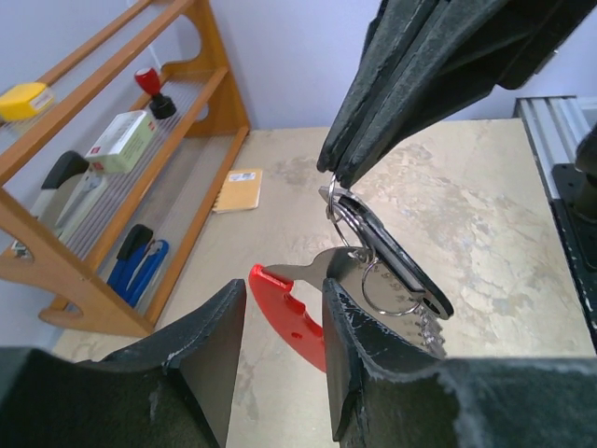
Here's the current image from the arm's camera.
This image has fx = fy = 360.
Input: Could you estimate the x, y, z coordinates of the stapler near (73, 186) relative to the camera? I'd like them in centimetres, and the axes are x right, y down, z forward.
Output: (-29.5, -5.3, 46.1)
